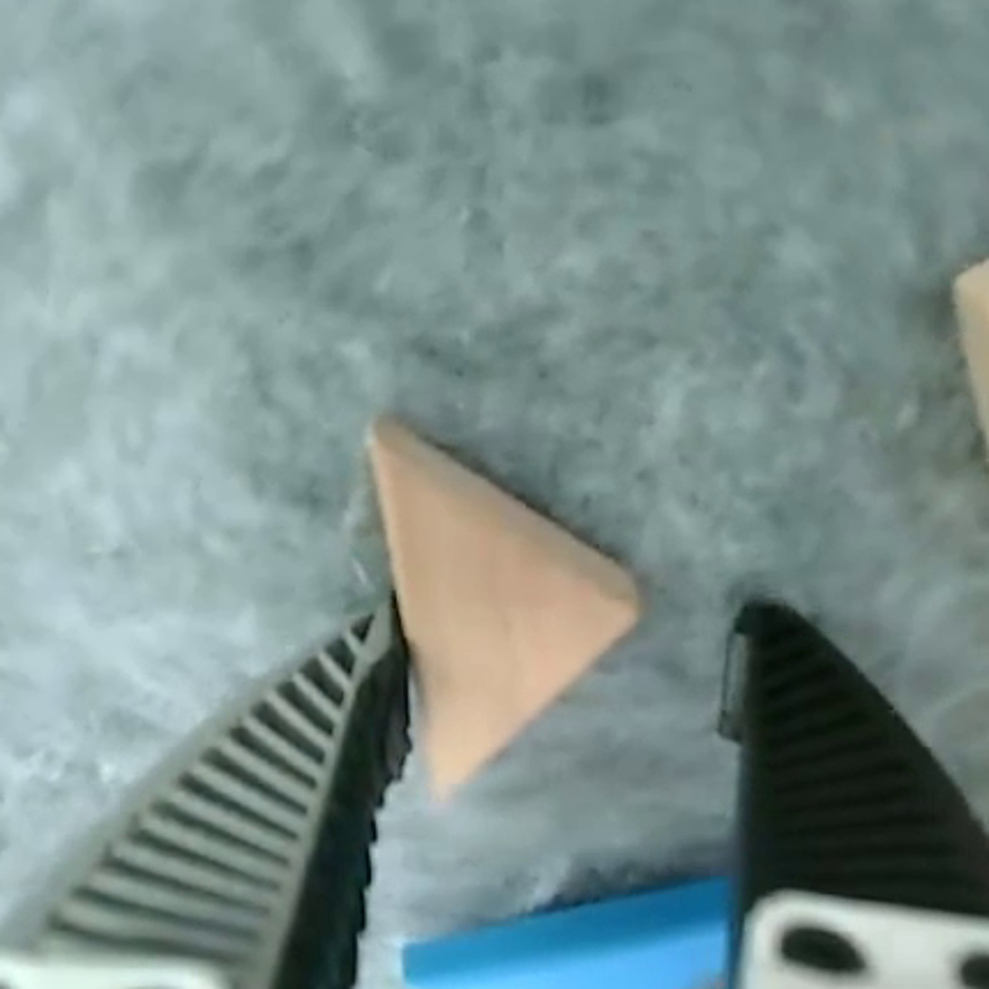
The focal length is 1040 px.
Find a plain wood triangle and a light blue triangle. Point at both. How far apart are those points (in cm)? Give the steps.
Plain wood triangle: pixel (492, 605), depth ≈ 10.9 cm
Light blue triangle: pixel (584, 950), depth ≈ 13.3 cm
Difference in the image plane ≈ 4.8 cm
Depth difference = 13.3 − 10.9 = 2.4 cm
Straight-line distance = √(difference in the image plane² + depth difference²) = √(4.8² + 2.4²) = 5.4 cm
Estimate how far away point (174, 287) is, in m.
0.097
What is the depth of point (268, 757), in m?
0.096
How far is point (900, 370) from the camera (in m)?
0.106
